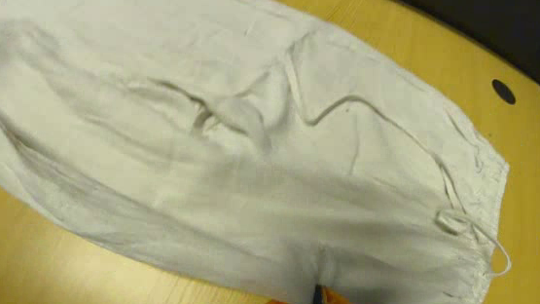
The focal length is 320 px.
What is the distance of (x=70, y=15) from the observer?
29.0 centimetres

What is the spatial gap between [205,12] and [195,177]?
0.742 feet

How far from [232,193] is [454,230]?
178 millimetres

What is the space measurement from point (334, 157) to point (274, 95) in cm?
7.8

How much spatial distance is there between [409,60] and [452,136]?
0.122 meters

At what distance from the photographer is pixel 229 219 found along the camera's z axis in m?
0.204

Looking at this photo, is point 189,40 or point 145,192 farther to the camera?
point 189,40

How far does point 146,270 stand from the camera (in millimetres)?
186

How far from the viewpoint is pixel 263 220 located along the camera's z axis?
0.679 ft

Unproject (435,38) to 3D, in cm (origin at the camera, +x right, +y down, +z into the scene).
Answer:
(23.2, -18.9, 37.4)

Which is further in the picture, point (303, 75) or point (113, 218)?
point (303, 75)

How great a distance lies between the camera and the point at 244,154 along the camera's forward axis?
0.730ft

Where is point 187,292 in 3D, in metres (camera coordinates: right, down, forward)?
(-0.057, 0.104, 0.182)

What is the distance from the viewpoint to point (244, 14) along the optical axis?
0.320 m

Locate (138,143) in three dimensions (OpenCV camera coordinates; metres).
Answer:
(-0.097, -0.007, 0.216)

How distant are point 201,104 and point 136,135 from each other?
5.8 centimetres

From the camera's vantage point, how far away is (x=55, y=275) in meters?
0.171

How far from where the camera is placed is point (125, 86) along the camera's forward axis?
240mm

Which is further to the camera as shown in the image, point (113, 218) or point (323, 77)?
point (323, 77)

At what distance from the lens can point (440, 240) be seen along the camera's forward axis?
0.688ft

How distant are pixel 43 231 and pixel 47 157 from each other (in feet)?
0.211
